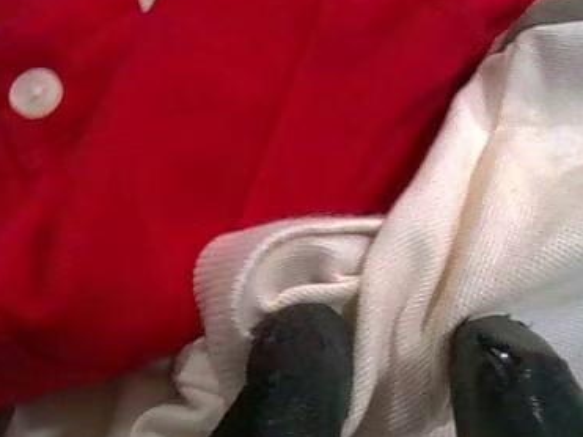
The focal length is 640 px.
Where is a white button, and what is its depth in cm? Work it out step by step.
Location: (36, 91)
Edges: (17, 113), (56, 74)
Apparent size = √((56 - 17)² + (113 - 74)²) = 55 px
True size ≈ 1.2 cm
Depth = focal length × true size / apparent size = 640 × 1.2 / 55 = 14.0 cm
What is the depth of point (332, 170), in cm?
12.5
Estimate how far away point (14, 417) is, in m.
0.134
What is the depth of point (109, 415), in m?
0.135
